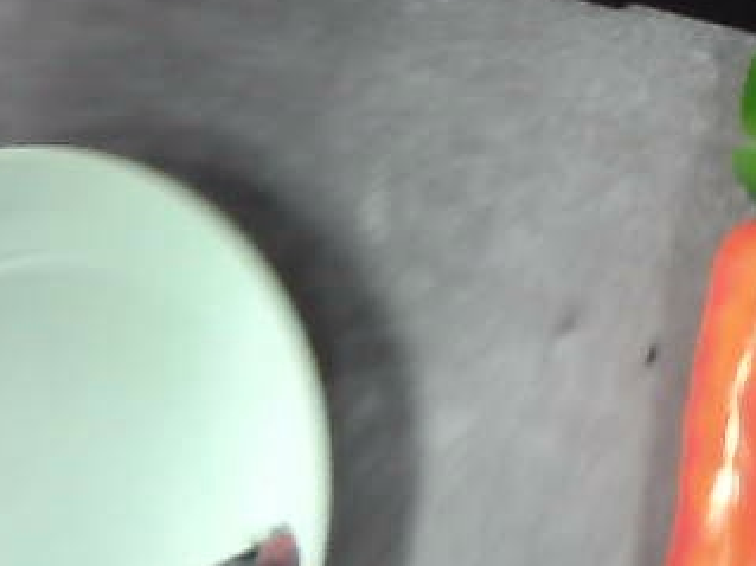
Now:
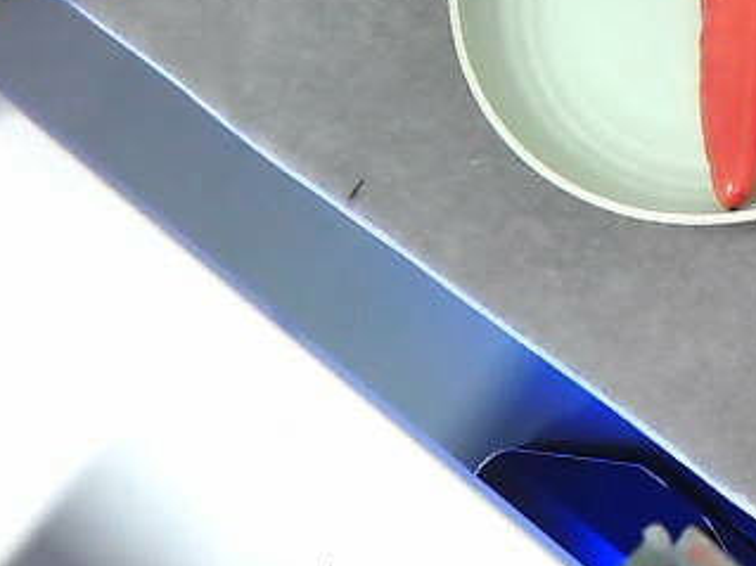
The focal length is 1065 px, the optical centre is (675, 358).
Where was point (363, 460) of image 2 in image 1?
out of view
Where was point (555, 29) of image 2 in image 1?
out of view
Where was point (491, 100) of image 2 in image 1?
out of view
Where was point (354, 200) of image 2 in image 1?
out of view
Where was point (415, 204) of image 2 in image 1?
out of view
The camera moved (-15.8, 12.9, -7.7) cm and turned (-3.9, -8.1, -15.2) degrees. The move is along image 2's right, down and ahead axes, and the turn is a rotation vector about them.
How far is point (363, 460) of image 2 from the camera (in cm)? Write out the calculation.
Match in image 1: out of view, so can't triangulate
Estimated depth: about 38.3 cm
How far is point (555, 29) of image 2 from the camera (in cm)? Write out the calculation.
Match in image 1: out of view, so can't triangulate
Estimated depth: about 39.2 cm
